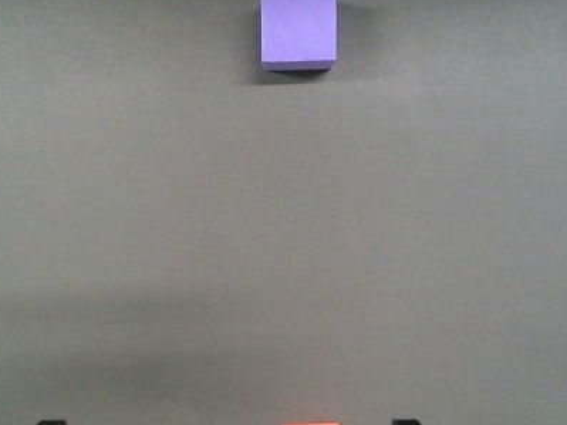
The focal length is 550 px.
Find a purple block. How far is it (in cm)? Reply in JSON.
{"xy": [297, 12], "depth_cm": 44.1}
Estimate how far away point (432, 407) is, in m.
0.55
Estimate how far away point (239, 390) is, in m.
0.56
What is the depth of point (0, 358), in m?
0.58
